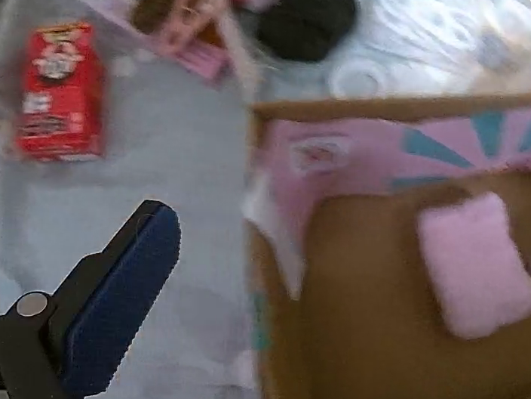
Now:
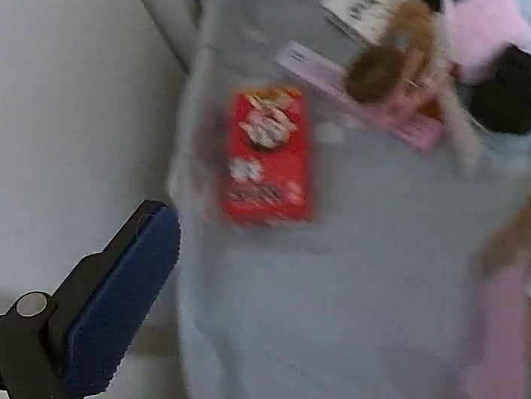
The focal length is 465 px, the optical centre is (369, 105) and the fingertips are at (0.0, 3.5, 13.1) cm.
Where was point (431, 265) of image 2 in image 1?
[212, 197]
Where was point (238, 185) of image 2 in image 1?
[29, 119]
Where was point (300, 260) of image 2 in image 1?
[90, 195]
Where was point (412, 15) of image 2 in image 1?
out of view
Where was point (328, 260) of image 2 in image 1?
[115, 194]
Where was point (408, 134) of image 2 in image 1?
[192, 64]
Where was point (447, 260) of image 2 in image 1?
[230, 193]
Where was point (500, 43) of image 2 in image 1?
out of view
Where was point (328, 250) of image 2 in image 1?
[115, 184]
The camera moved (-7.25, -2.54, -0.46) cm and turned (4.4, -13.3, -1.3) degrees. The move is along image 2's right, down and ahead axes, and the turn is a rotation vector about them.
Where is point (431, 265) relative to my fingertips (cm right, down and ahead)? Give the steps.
Match in image 1: (212, 197)
Lens distortion: too large to triangulate
Estimated depth ≈ 27.9 cm
Right of the camera ≈ 3.9 cm
Down from the camera ≈ 10.1 cm
Offset = (right, down, depth) − fingertips = (3.9, 10.1, 27.9) − (0.0, 3.5, 13.1) = (3.9, 6.6, 14.8) cm
Would closing now pinch that exact spot? no
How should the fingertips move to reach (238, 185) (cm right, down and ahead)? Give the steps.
Match in image 1: (29, 119)
Lens distortion: too large to triangulate
Estimated depth ≈ 29.4 cm
Right of the camera ≈ -8.6 cm
Down from the camera ≈ 5.2 cm
Offset = (right, down, depth) − fingertips = (-8.6, 5.2, 29.4) − (0.0, 3.5, 13.1) = (-8.6, 1.7, 16.3) cm
Would closing now pinch that exact spot? no
